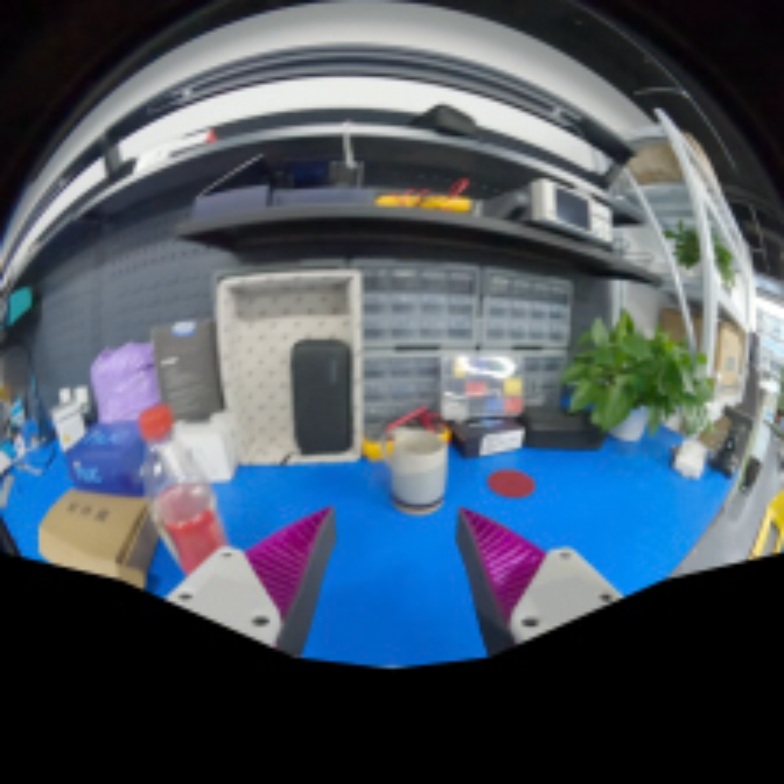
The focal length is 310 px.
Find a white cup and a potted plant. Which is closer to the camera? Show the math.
White cup: pixel (421, 470), depth: about 40.4 cm
Potted plant: pixel (642, 376), depth: about 50.3 cm
Depths: 40.4 < 50.3
Answer: white cup
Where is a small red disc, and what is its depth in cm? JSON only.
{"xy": [512, 481], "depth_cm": 50.1}
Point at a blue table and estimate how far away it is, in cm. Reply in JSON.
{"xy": [386, 603], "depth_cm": 27.1}
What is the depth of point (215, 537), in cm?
20.2
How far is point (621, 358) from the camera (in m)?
0.53
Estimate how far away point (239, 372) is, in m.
0.55
